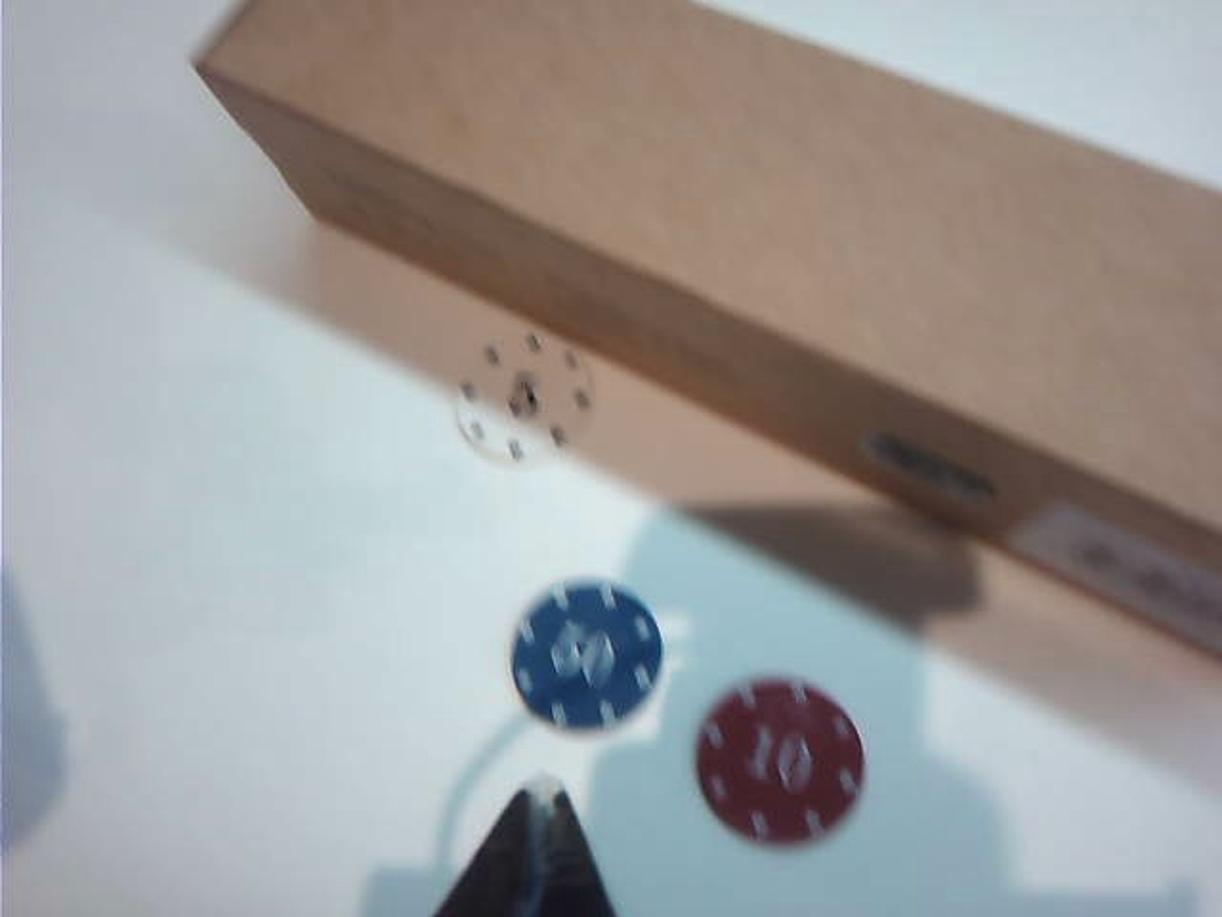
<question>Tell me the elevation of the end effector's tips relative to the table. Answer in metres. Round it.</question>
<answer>The drop is 0.12 meters.</answer>
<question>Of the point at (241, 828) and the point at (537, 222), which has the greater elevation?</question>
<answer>The point at (537, 222) is higher.</answer>
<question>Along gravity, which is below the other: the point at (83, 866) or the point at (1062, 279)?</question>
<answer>It's the point at (83, 866).</answer>
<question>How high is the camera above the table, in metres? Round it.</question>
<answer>The camera is at 0.22 meters.</answer>
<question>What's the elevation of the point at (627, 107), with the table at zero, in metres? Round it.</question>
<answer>It's 0.07 meters up.</answer>
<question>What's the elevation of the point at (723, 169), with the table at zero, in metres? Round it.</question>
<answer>It's 0.07 meters up.</answer>
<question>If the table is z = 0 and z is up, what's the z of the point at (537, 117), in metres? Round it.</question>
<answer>It's 0.07 meters up.</answer>
